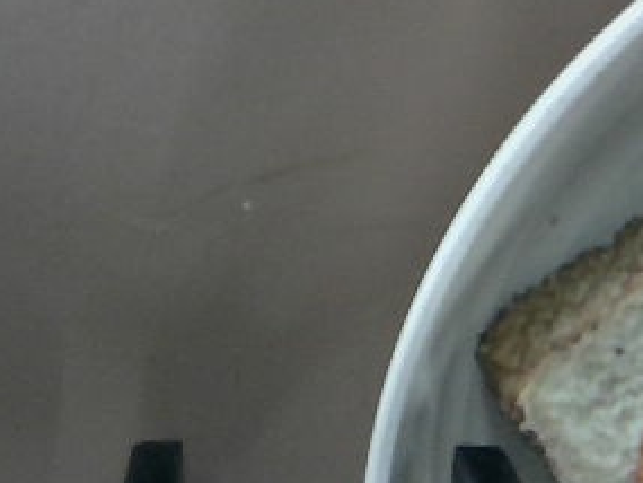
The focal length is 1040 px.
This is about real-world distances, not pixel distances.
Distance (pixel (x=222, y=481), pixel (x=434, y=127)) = 0.067 m
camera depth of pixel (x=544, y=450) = 0.151 m
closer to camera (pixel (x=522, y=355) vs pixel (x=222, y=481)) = pixel (x=522, y=355)
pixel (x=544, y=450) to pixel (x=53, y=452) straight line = 0.076 m
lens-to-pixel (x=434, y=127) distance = 0.158 m
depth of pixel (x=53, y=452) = 0.169 m
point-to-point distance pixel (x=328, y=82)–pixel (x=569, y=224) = 0.040 m
